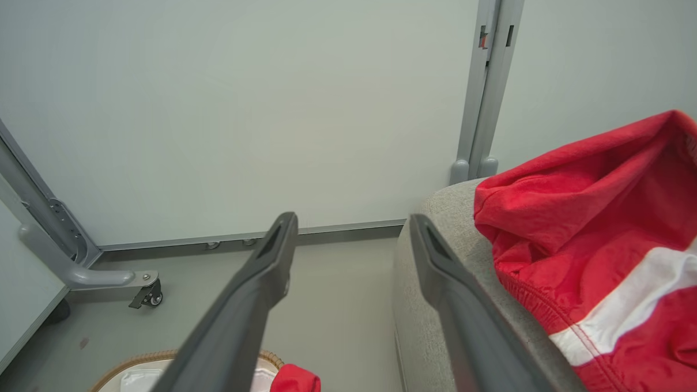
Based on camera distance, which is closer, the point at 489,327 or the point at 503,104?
the point at 489,327

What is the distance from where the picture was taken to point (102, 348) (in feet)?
1.841

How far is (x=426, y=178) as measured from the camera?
654 millimetres

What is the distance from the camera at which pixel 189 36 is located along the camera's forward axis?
0.467m

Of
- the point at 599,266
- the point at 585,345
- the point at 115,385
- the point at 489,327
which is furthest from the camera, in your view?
the point at 115,385

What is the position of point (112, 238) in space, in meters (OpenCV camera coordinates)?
(-0.611, 0.110, 0.700)

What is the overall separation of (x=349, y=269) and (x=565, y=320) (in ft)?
1.789

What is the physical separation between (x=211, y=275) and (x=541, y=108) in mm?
849

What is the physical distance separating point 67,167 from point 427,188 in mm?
811

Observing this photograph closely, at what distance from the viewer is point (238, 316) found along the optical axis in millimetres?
67

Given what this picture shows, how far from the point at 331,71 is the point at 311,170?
0.212m

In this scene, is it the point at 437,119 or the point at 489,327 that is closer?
the point at 489,327

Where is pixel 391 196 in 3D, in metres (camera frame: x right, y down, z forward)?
(0.103, 0.003, 0.678)

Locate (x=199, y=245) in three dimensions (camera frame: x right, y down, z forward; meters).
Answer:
(-0.431, 0.145, 0.803)

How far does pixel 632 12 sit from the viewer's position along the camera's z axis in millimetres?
479

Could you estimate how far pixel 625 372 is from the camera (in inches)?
5.68

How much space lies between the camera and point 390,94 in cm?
54.7

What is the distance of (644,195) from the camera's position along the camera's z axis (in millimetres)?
183

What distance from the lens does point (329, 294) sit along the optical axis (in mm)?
633

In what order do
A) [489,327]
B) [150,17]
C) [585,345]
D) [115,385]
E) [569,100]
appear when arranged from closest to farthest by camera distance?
[489,327] → [585,345] → [115,385] → [150,17] → [569,100]

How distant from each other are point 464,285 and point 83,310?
0.916 metres

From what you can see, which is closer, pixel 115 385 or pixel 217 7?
pixel 115 385

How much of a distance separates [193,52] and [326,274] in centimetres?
53.3
